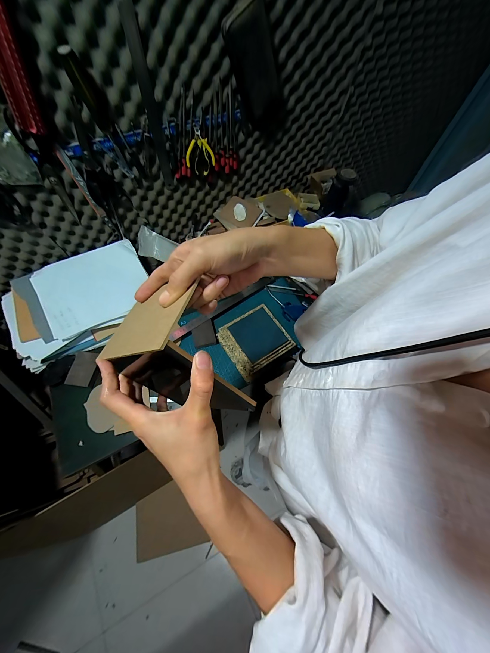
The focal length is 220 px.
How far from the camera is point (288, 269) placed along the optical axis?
0.254 metres

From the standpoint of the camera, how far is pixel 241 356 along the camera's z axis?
0.626m

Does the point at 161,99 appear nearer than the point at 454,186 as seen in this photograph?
No

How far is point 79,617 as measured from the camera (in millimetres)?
984

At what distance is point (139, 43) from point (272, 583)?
820 mm

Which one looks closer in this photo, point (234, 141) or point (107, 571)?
point (234, 141)

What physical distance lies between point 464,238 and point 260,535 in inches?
12.37

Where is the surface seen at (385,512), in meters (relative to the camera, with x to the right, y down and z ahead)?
(0.092, 0.123, 0.144)

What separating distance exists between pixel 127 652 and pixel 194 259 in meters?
1.688

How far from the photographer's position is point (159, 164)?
1.982 ft

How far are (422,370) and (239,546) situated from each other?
0.207 metres

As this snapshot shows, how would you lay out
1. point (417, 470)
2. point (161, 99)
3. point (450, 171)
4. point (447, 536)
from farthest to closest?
1. point (450, 171)
2. point (161, 99)
3. point (417, 470)
4. point (447, 536)

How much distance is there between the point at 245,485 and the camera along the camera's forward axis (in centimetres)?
113.7

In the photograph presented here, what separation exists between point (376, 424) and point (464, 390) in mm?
59

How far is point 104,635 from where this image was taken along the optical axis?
96.0 cm

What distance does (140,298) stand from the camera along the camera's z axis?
0.265m

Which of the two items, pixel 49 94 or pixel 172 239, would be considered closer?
pixel 49 94

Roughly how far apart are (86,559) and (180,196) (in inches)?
66.51

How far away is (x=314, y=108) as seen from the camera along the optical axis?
2.378ft

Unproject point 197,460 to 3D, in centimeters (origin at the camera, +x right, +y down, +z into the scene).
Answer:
(-4.0, 11.2, 18.3)

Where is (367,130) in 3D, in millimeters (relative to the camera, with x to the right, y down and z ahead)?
(515, -822, 918)

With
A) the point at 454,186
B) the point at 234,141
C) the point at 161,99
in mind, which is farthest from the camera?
the point at 234,141

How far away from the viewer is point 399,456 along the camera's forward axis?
150 millimetres
